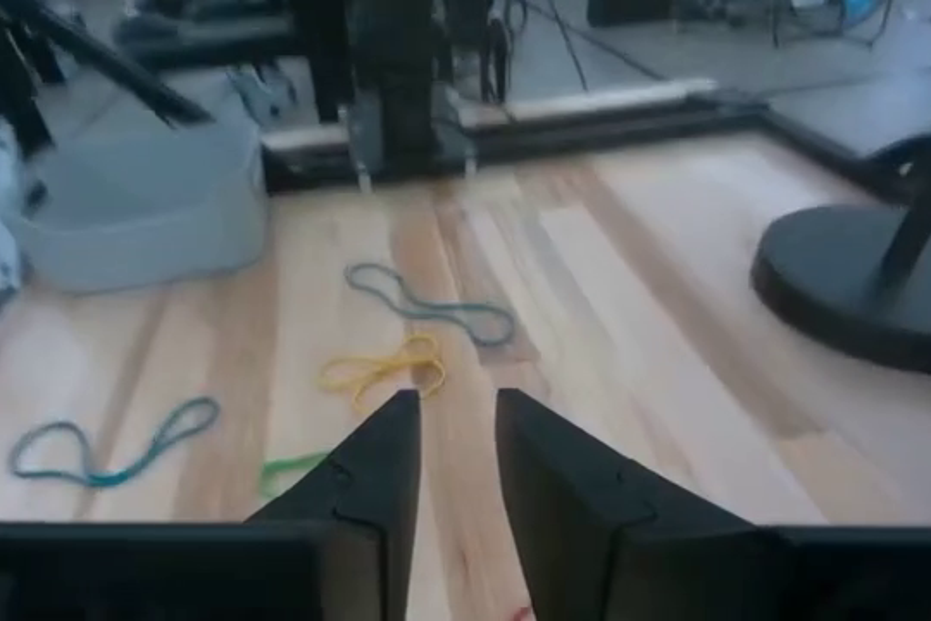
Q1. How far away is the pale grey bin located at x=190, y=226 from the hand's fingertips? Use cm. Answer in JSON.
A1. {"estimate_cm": 36.8}

